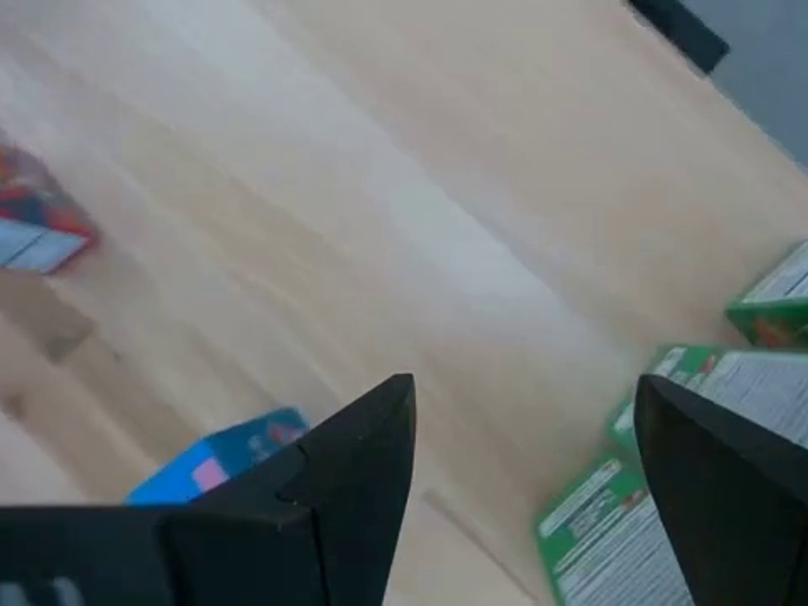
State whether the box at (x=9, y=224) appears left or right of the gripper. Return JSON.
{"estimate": "left"}

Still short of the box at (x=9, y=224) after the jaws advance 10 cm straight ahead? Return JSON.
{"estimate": true}

